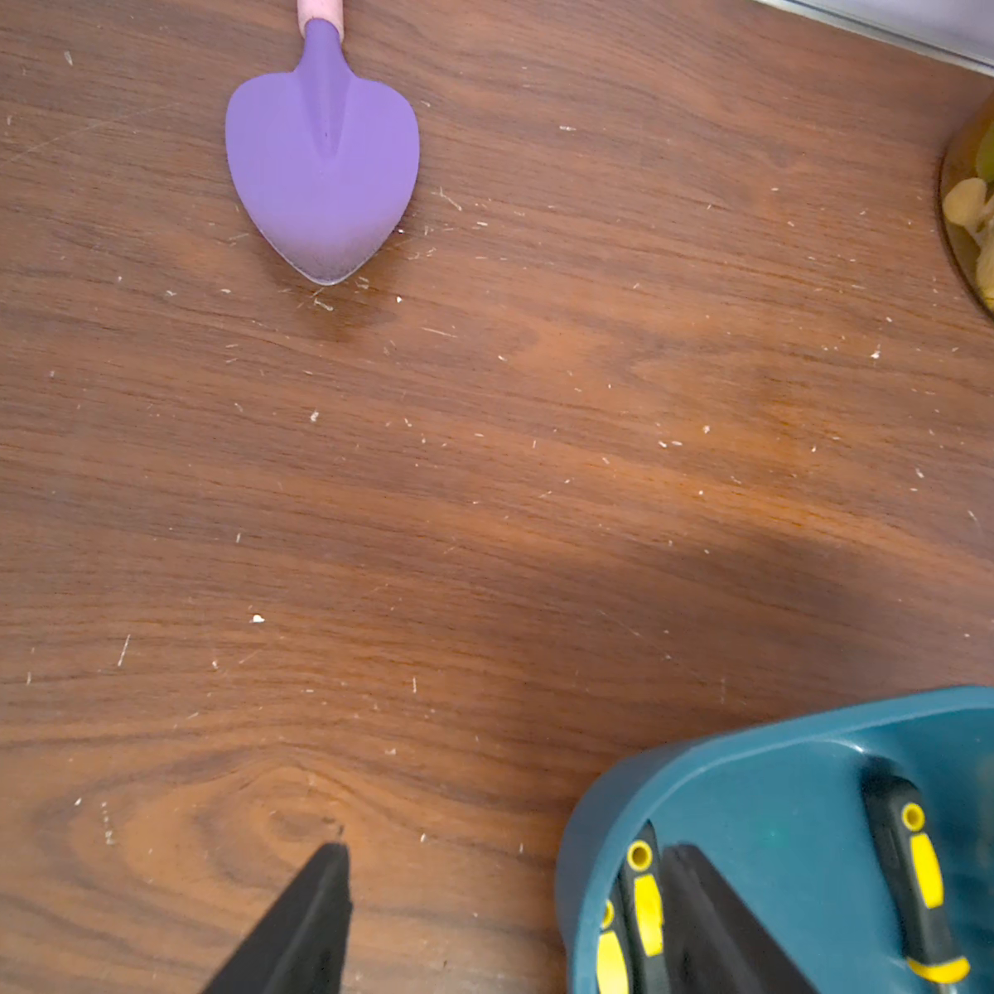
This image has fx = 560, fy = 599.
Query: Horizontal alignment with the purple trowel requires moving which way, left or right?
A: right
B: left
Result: B: left
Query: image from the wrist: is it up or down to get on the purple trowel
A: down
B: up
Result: B: up
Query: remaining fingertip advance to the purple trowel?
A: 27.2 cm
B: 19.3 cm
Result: B: 19.3 cm
